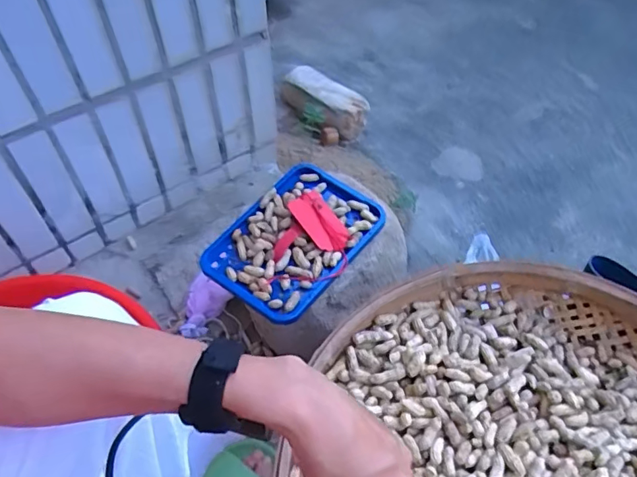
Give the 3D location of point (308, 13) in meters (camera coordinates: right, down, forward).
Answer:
(-0.031, -0.727, 1.615)

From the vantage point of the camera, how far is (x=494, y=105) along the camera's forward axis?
1.46 meters

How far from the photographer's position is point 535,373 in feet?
1.91

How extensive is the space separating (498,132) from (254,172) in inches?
27.73

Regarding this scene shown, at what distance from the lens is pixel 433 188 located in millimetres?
1216

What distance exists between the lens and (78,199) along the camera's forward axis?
0.94m

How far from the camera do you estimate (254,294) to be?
0.69 m

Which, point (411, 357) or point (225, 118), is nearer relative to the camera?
point (411, 357)

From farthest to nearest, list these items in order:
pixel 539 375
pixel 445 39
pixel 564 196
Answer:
pixel 445 39, pixel 564 196, pixel 539 375

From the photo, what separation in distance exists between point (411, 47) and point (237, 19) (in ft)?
2.74

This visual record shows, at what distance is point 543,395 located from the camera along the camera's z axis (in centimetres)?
56.4

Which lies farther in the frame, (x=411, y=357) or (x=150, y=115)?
(x=150, y=115)

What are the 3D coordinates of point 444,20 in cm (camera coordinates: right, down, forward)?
(43.1, -74.4, 170.8)

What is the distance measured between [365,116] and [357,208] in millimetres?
574

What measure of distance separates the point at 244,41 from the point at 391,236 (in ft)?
1.50

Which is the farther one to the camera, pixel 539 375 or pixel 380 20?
pixel 380 20

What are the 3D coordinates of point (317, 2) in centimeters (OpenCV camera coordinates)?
(-0.3, -76.1, 161.6)

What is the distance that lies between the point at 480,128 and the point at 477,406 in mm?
987

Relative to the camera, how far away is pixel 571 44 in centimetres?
168.1

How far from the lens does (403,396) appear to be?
55.8 cm

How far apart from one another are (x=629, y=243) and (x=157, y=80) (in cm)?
110.0

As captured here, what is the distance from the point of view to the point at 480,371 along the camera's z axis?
0.58 metres

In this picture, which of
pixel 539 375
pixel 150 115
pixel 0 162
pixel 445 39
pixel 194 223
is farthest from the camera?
pixel 445 39
